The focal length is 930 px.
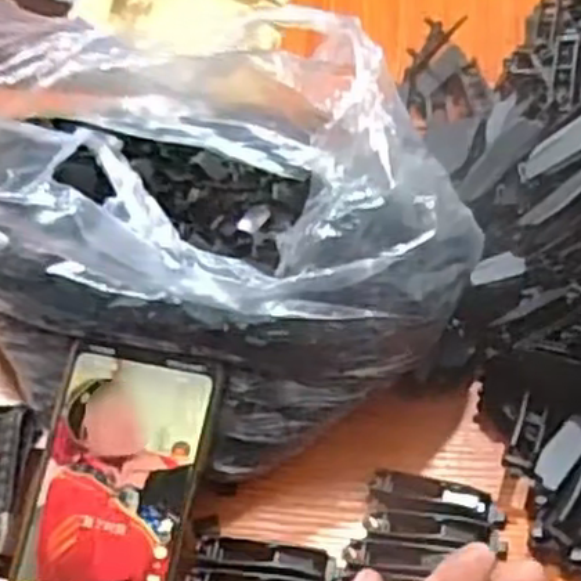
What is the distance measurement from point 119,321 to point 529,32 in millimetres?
449

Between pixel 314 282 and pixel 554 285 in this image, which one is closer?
pixel 314 282

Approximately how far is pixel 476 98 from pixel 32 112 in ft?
1.023

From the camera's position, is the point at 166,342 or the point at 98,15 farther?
the point at 98,15

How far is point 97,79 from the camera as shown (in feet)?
1.899

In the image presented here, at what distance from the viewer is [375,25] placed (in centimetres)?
78.2

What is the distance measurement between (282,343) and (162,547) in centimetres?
11.6

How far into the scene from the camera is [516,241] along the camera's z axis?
551 mm

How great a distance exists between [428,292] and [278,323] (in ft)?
0.262

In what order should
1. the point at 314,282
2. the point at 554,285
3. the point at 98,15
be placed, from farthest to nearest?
the point at 98,15 → the point at 554,285 → the point at 314,282

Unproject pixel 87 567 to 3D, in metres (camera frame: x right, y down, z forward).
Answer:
(-0.098, 0.134, 0.452)

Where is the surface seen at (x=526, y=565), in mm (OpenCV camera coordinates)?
(85, 99, 320)

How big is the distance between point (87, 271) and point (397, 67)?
35.8 centimetres

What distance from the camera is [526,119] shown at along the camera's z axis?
58.3 centimetres

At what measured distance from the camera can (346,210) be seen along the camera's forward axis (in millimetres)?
481

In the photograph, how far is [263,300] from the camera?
1.508ft

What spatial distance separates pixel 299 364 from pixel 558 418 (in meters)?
0.147

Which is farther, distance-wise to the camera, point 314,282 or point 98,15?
point 98,15

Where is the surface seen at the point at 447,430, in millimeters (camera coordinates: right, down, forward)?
(91, 82, 532)

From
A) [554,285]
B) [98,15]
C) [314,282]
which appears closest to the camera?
[314,282]

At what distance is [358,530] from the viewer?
1.604ft

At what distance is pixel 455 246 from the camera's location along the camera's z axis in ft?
1.623

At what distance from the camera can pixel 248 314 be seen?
1.518ft
